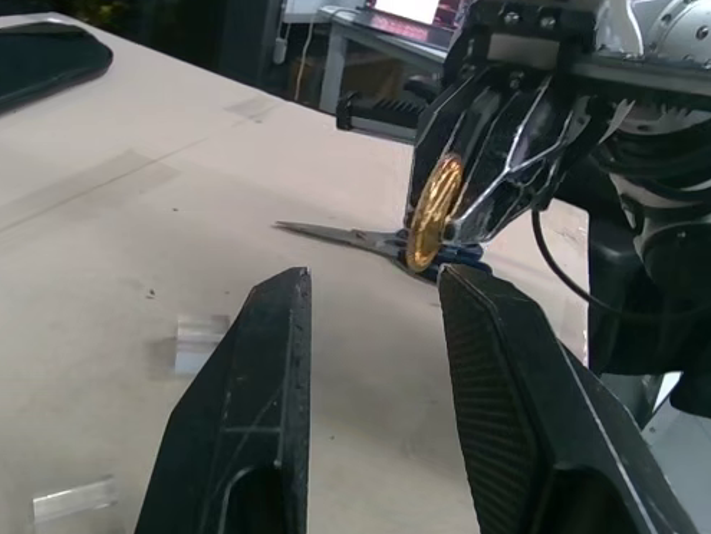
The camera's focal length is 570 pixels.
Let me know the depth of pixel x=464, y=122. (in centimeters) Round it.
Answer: 14 cm
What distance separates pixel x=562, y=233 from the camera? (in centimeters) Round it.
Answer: 55 cm
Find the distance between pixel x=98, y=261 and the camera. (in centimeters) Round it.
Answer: 33 cm
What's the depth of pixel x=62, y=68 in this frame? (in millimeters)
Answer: 533 mm
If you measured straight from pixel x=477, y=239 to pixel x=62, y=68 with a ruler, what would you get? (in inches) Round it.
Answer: 22 in
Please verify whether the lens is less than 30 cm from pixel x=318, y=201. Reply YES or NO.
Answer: NO
